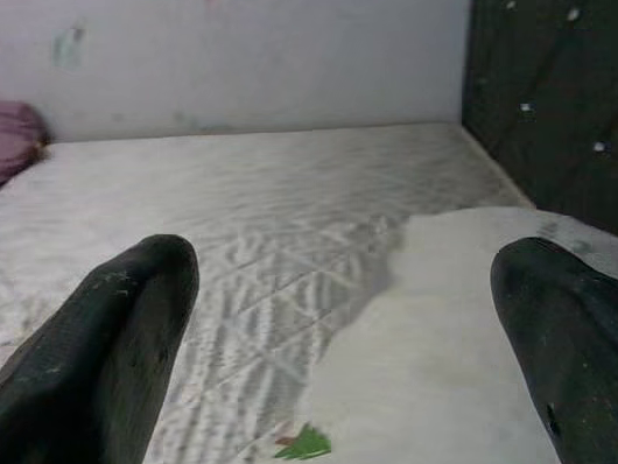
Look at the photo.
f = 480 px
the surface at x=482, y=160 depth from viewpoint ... 1.148 meters
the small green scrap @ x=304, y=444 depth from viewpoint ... 0.373 meters
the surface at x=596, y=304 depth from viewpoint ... 0.068 meters
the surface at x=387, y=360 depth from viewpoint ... 0.418 meters
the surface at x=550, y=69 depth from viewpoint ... 0.835 meters
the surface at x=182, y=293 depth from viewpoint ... 0.097 meters
